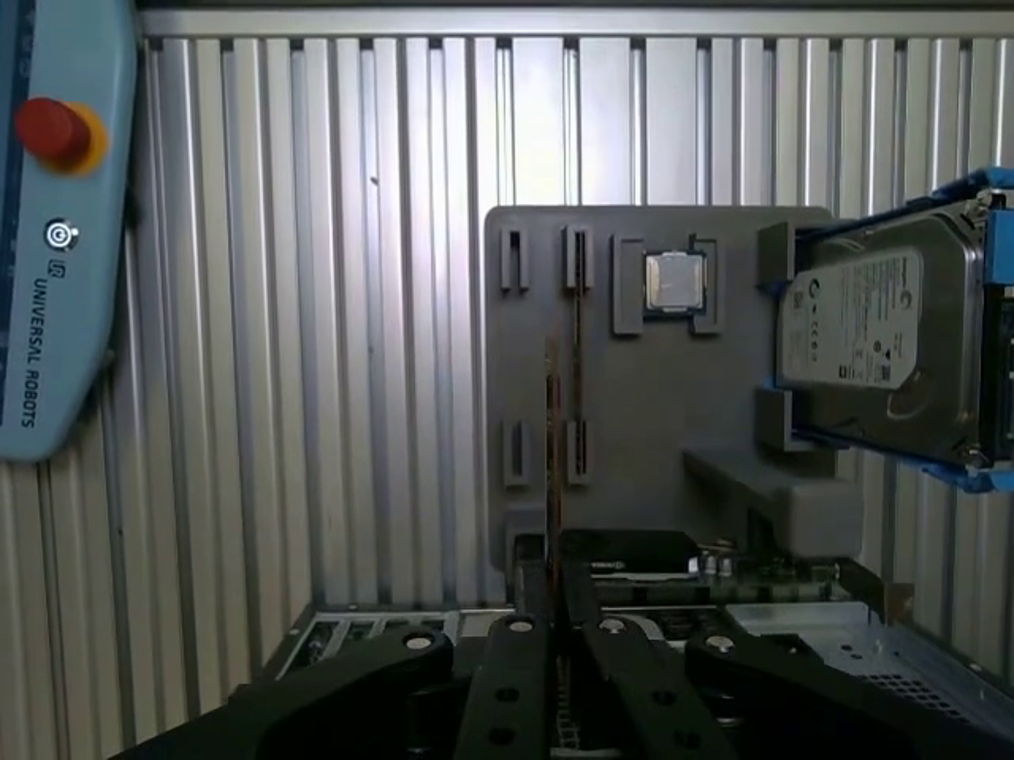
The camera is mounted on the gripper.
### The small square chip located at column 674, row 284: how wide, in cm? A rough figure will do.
About 3cm across.

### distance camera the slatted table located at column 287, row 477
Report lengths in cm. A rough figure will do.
The slatted table located at column 287, row 477 sits about 37cm away.

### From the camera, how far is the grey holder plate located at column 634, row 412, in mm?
371mm, roughly.

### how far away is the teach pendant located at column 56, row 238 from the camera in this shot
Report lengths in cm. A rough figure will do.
Somewhere near 32cm.

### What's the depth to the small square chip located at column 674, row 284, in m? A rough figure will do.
The depth is 0.35m.

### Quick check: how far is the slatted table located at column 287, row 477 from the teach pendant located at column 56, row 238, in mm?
Roughly 175mm in a straight line.

